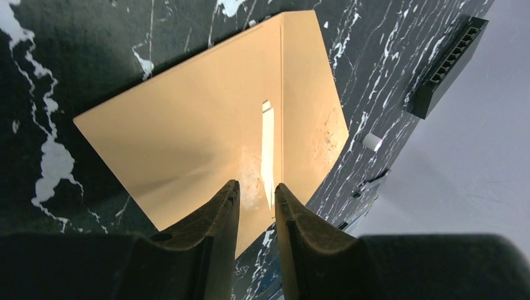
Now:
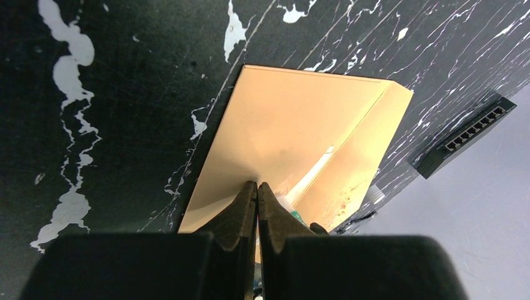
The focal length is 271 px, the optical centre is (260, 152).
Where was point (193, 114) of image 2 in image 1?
[134, 51]
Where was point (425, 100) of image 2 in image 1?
[379, 26]
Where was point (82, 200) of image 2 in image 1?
[63, 151]
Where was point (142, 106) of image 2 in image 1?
[83, 45]
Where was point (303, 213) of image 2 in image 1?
[296, 164]
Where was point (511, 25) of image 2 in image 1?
out of view
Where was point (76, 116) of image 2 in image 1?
[26, 57]
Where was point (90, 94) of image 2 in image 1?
[31, 33]
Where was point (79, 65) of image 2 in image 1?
[9, 4]
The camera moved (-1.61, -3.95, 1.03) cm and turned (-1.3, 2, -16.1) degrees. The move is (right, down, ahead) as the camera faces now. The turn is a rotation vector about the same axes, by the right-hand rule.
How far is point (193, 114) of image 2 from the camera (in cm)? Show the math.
In image 1: (134, 51)
Lens distortion: small
Corrected for the turn = (134, 51) rotated by (1.3, -2, 16.1) degrees = (156, 9)
Parallax in y = 9 − 114 = -105 px
Pixels from centre = 9 − 152 = -143 px
Depth = (focal length × move down − pixels from centre × move ahead) ÷ parallax = (271 × (-3.95) − (-143) × 1.03) ÷ (-105) = (-1070.45 − (-147.29)) ÷ (-105) = -923.16 ÷ (-105) = 8.8 cm
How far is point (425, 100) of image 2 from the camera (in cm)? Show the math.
In image 1: (379, 26)
Lens distortion: small
Corrected for the turn = (379, 26) rotated by (1.3, -2, 16.1) degrees = (400, 57)
Parallax in y = 57 − 100 = -43 px
Pixels from centre = 57 − 152 = -95 px
Depth = (focal length × move down − pixels from centre × move ahead) ÷ parallax = (271 × (-3.95) − (-95) × 1.03) ÷ (-43) = (-1070.45 − (-97.85)) ÷ (-43) = -972.6 ÷ (-43) = 22.6 cm
